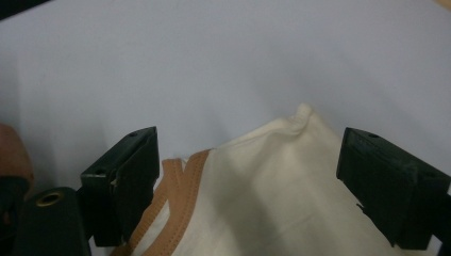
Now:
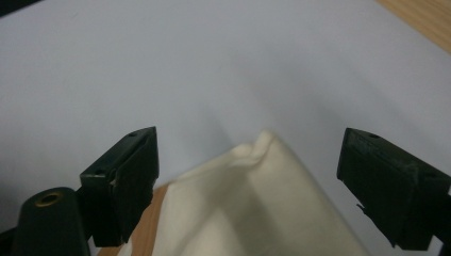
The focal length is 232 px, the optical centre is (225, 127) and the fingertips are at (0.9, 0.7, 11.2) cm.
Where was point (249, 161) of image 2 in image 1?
[289, 132]
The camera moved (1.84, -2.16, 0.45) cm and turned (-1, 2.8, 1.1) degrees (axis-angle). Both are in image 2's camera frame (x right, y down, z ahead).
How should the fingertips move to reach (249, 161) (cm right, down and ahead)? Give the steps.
In image 1: (289, 132)
Lens distortion: small
Without the rotation = (289, 132) rotated by (1, -2.8, -1.1) degrees = (277, 127)
Shift in y = 127 - 161 = -34 px
Pixels from centre = 127 - 127 = 0 px
Depth = (focal length * move down - pixels from centre * move ahead) / shift = (232 * (-2.16) - 0 * 0.45) / (-34) = (-501.12 - 0) / (-34) = -501.12 / (-34) = 14.7 cm
Right of the camera = (x - centre x) * depth / focal length = (249 - 225) * 14.7 / 232 = 1.5 cm
Down from the camera = (y - centre y) * depth / focal length = (161 - 127) * 14.7 / 232 = 2.2 cm
From the fingertips = (right, down, depth) - fingertips = (1.5, 2.2, 14.7) - (0.9, 0.7, 11.2) = (0.6, 1.5, 3.5) cm
Between the fingers? no
